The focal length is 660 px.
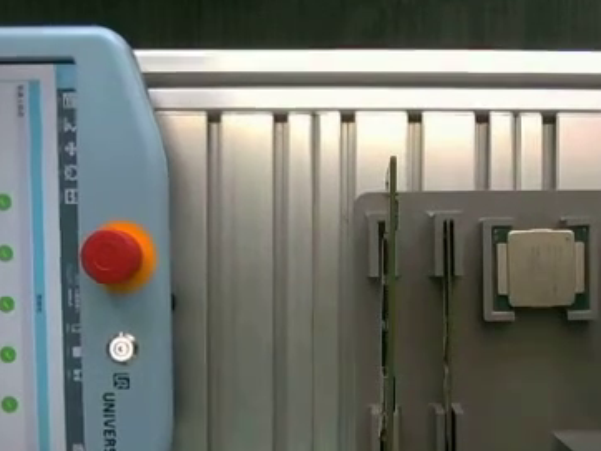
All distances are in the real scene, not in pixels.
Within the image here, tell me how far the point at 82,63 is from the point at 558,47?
107.0 cm

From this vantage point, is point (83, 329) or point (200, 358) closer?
point (83, 329)

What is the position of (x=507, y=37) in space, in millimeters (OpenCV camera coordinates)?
(388, -352, 1230)

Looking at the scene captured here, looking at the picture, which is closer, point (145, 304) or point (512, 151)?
point (145, 304)

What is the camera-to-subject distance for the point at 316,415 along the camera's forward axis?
15.11 inches

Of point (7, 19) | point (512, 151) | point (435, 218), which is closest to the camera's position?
point (435, 218)

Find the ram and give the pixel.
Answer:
(390,320)

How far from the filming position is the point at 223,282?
397 mm

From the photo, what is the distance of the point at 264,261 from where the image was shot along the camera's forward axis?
15.56 inches

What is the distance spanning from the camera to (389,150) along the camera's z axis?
0.391 m

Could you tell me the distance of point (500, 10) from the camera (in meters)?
1.237

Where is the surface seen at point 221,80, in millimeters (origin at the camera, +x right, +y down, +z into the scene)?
(-46, -86, 406)

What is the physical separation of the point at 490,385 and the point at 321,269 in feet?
0.395

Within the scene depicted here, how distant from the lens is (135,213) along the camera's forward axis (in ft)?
1.187

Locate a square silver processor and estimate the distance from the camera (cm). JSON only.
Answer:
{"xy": [543, 267], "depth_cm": 35.4}

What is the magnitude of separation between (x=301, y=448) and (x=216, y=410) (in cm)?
5.6

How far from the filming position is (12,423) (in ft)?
1.212

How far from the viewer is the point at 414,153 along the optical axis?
15.46 inches

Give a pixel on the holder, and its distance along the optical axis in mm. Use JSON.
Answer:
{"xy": [528, 417], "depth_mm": 361}

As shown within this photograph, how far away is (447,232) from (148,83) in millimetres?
201
